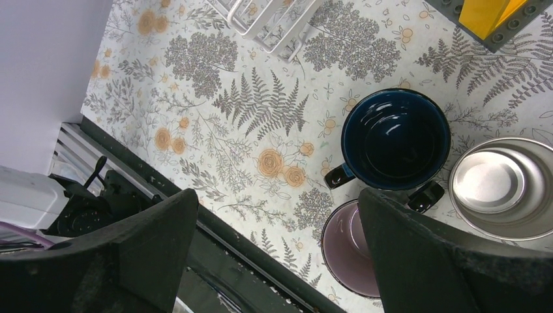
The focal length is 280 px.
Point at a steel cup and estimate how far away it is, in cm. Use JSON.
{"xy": [499, 186], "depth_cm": 27.5}
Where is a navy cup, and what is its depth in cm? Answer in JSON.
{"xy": [396, 139], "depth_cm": 31.2}
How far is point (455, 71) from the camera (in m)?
0.295
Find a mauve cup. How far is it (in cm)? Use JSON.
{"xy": [352, 251], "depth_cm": 30.5}
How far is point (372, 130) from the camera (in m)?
0.322
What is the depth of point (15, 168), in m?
0.602
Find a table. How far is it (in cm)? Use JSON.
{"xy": [215, 130], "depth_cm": 43.6}
